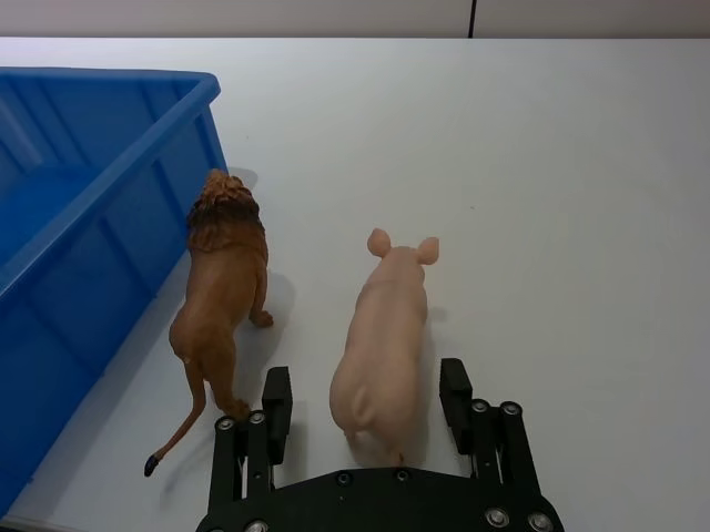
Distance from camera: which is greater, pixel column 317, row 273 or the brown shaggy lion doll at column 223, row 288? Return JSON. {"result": "pixel column 317, row 273"}
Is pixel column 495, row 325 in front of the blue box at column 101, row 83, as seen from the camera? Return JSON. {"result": true}
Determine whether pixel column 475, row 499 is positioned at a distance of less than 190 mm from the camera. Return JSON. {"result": true}
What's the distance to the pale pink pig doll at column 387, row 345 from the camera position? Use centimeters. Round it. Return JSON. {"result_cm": 16}
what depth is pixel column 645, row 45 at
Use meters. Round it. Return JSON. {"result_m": 0.42}
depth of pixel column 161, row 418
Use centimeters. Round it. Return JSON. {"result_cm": 19}
